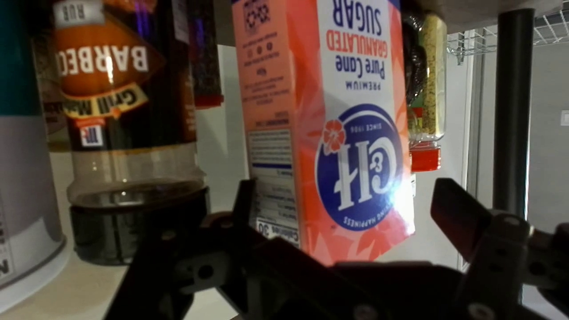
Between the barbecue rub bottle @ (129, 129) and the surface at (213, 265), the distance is 5.7 cm.
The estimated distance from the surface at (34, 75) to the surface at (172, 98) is 5.4 cm.
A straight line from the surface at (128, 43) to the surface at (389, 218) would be 14.6 cm long.
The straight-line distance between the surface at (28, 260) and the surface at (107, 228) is 2.5 cm.
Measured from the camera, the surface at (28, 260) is 10.8 cm away.
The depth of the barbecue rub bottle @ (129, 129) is 11.6 cm.
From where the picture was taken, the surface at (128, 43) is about 11.4 cm away.
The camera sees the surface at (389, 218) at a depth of 17.6 cm.
